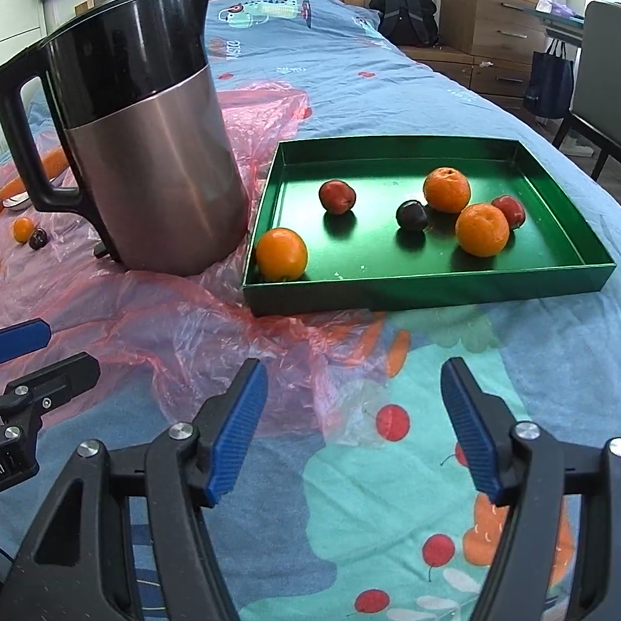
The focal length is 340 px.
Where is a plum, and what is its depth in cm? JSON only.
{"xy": [337, 197], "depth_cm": 29.5}
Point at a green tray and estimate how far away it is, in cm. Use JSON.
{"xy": [365, 261], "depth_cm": 27.3}
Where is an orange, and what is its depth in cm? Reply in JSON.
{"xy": [481, 227], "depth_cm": 25.2}
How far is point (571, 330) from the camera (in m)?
0.218
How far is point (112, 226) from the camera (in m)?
0.230
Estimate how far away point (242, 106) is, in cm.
52.2
